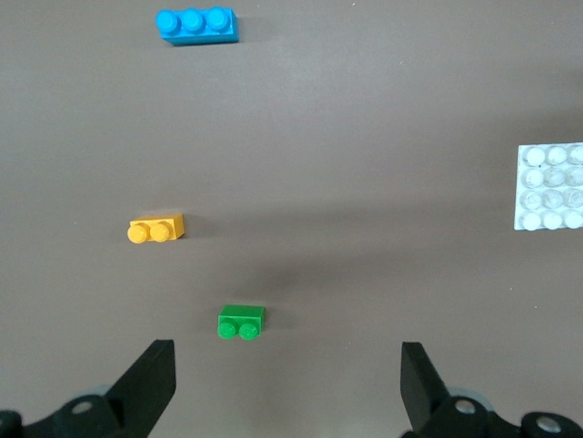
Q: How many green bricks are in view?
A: There is one green brick.
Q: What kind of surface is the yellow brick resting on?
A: The yellow brick is resting on a plain grey surface.
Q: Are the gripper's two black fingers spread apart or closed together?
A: Spread apart
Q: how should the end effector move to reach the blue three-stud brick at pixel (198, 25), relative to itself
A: left by 13.6 cm, up by 25.9 cm, forward by 33.7 cm
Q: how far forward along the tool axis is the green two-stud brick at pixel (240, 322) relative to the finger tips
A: 38.6 cm
